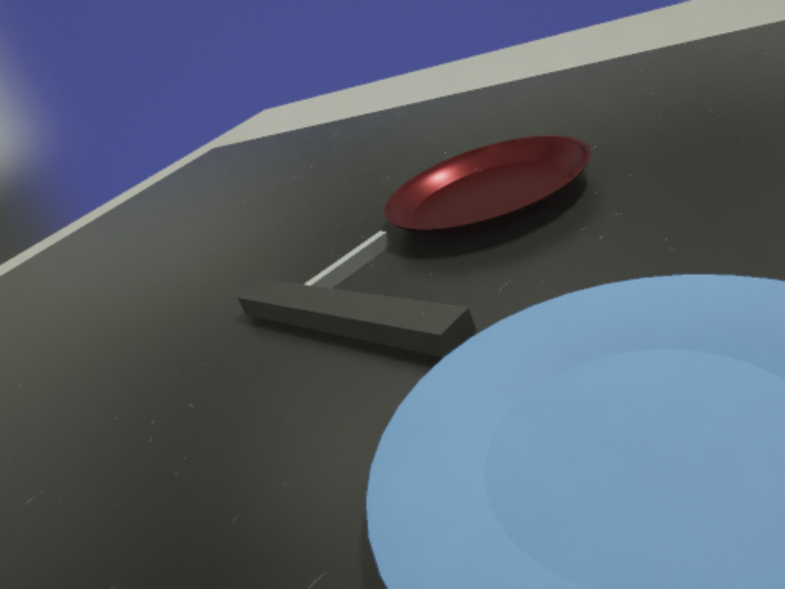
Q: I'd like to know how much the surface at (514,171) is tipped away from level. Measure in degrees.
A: About 0°.
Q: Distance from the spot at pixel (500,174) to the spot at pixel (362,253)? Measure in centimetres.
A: About 16.7 cm.
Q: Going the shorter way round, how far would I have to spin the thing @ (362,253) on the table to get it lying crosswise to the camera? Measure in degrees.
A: About 44°.
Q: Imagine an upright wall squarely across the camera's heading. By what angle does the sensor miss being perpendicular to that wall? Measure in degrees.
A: About 64°.
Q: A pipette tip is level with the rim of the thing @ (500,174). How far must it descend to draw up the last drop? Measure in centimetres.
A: About 1.7 cm.
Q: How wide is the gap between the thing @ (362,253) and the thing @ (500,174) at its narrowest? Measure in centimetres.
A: About 0.9 cm.
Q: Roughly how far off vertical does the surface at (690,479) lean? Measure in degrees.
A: About 90°.
